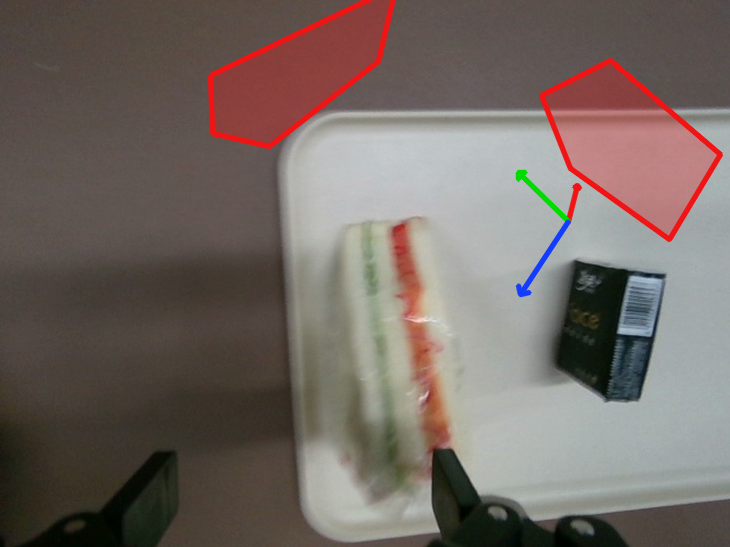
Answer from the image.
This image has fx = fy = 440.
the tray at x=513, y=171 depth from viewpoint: 10.9 inches
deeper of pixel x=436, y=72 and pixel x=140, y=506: pixel x=436, y=72
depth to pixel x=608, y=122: 11.1 inches
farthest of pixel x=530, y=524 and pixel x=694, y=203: pixel x=694, y=203
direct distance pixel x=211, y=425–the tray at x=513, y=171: 9.8 inches
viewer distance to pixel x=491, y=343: 11.4 inches
